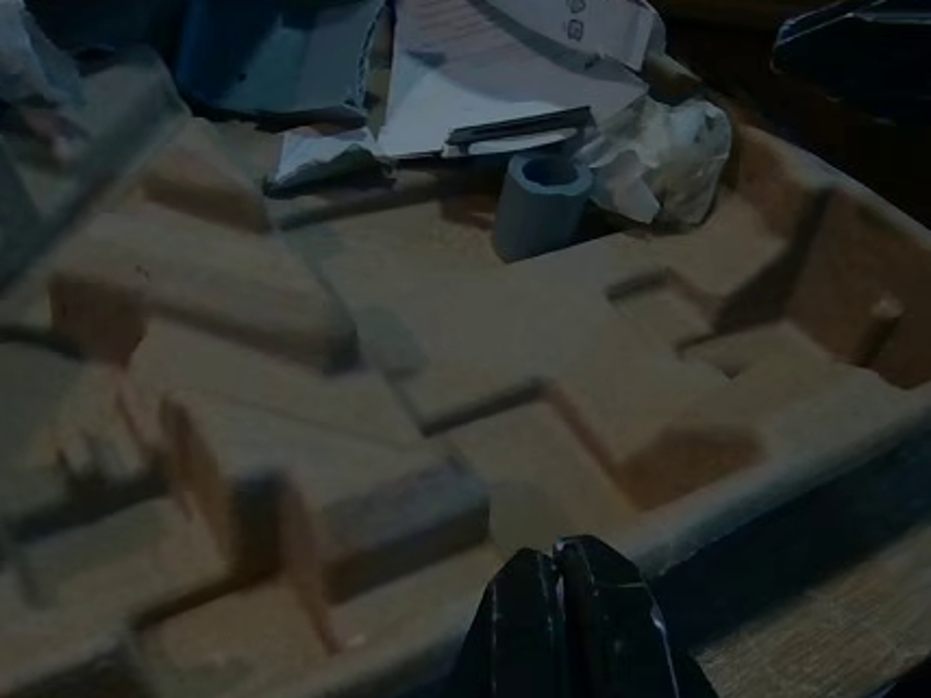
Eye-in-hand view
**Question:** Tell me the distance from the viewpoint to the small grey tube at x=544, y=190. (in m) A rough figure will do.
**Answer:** 0.28 m or so.

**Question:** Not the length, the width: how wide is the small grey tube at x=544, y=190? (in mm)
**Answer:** I'd put it at 26 mm.

